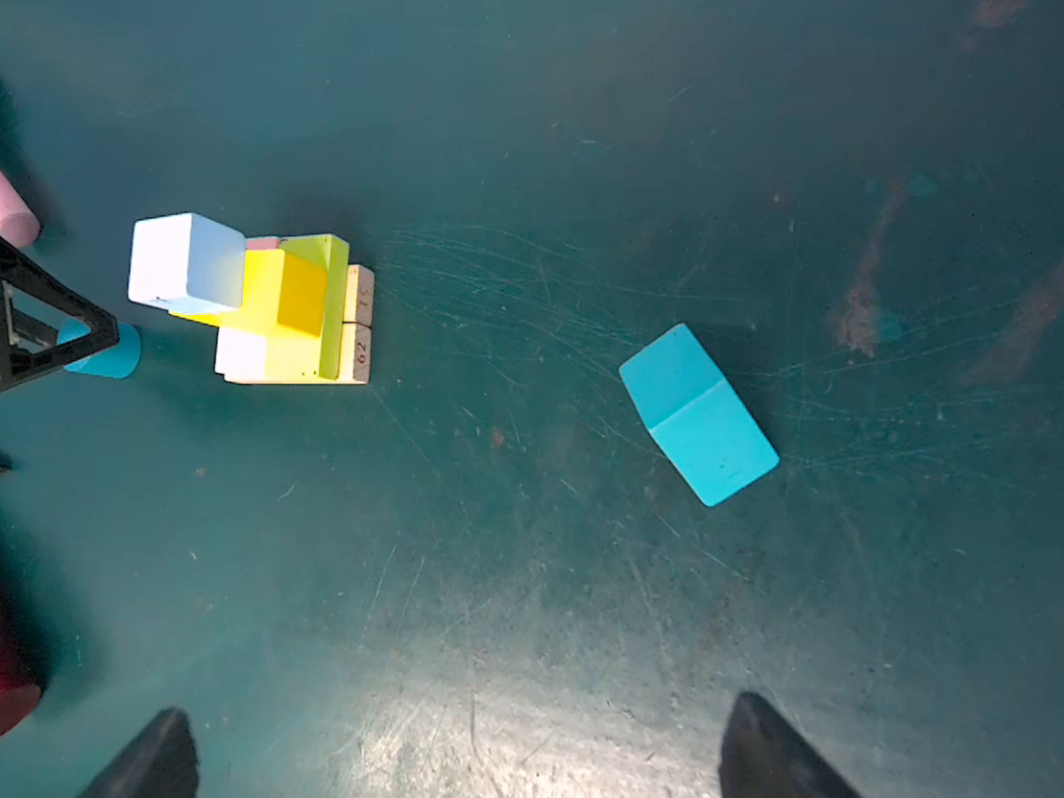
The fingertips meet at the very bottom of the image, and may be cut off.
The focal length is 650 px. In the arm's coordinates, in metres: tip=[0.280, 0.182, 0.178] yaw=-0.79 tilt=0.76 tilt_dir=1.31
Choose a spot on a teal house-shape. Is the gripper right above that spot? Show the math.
Teal house-shape: at (696, 414)
Spot straight below the gripper: (628, 585)
Gap right in the picture ≈ 0.029 m
Gap up in the picture ≈ 0.055 m
Picture right, in the arm's axes = (cos(yaw), sin(yaw)) = (cos(-0.79), sin(-0.79)) = (0.704, -0.710)
Picture up, in the arm's axes = (-sin(yaw), cos(yaw)) = (0.710, 0.704)
Move = gap right × picture right + gap up × picture up = 0.029 × (0.704, -0.710) + 0.055 × (0.710, 0.704) = (0.059, 0.018) m
Goal = tip + move = (0.280, 0.182) + (0.059, 0.018) = (0.339, 0.200) m
Distance to move = √(0.059² + 0.018²) = 0.062 m
Lined up (within 0.02 m)? 0.062 ≥ 0.02, so no
